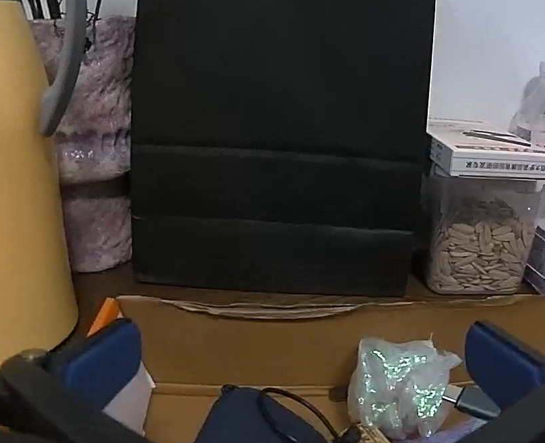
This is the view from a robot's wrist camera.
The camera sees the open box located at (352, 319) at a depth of 29.2 cm.
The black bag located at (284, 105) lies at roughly 40.4 cm from the camera.
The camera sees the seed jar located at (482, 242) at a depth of 42.4 cm.
